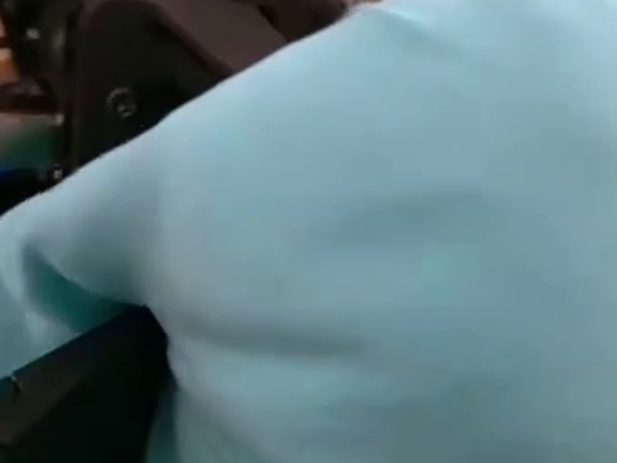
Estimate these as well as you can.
Should the gripper go up or down in the onboard camera view so it's aimed squarely at the turquoise cloth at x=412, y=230?
A: down
B: up
Answer:
B
teleop check: sideways distance from claw to the turquoise cloth in mm?
Answer:
right: 5mm
What's the z-distance of the turquoise cloth from the camera?
A: 530mm
B: 266mm
C: 134mm
D: 67mm
Answer:
D
